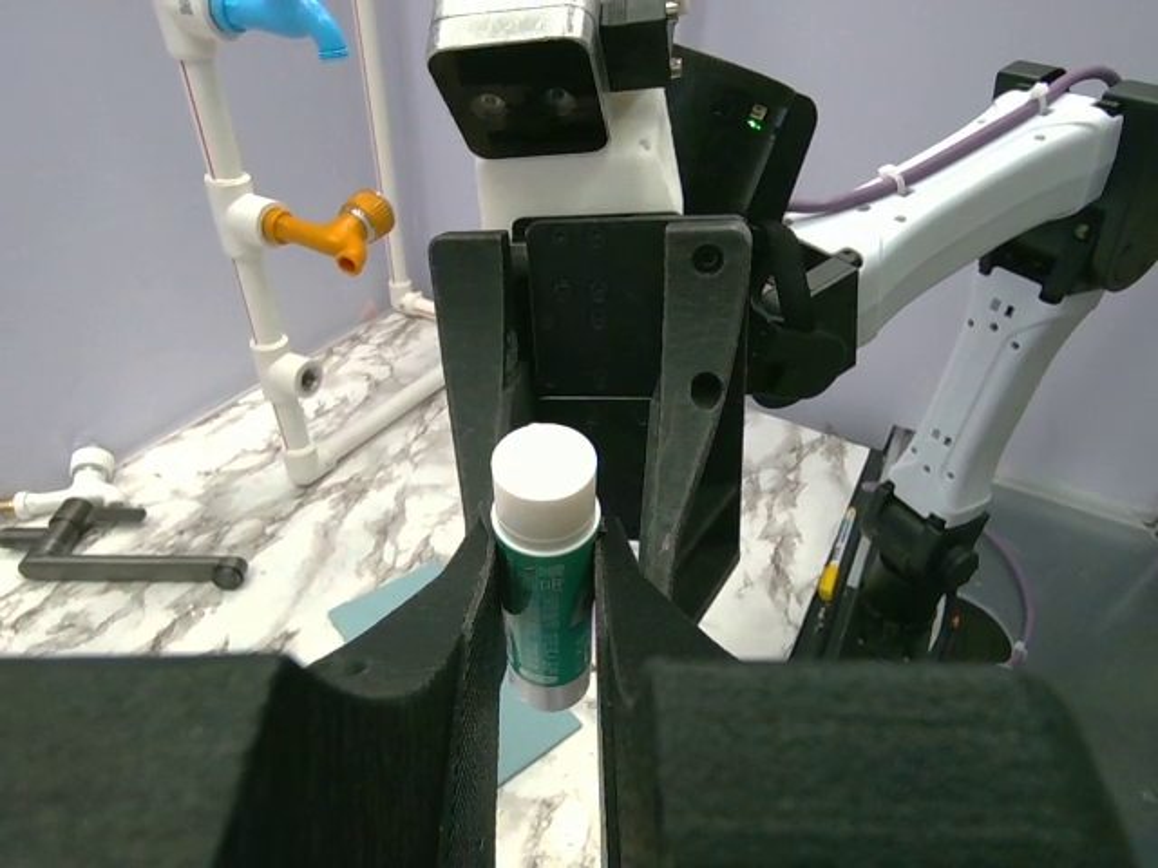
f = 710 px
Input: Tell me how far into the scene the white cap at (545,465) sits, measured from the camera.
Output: I'd estimate 11.8 centimetres.
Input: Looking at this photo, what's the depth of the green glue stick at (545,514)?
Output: It's about 11.5 centimetres away.
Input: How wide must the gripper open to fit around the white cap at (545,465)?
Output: 1.7 centimetres wide.
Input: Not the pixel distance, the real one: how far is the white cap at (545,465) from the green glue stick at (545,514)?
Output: Roughly 0.9 centimetres in a straight line.
